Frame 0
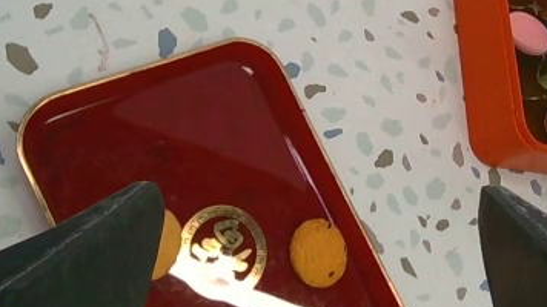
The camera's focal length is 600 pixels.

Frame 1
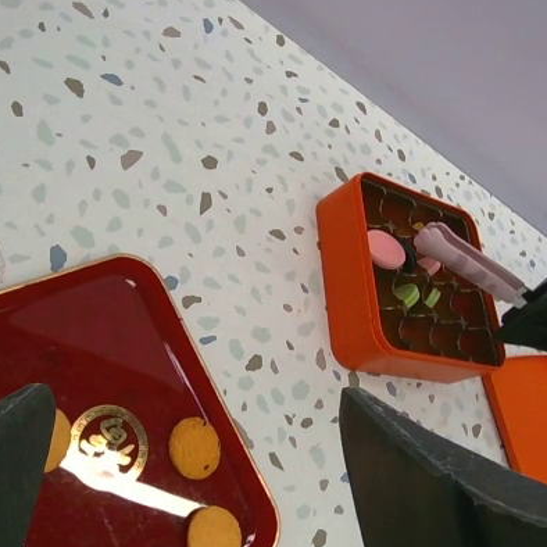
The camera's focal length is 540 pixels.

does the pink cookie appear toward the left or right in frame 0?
Right.

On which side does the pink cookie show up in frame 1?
Right.

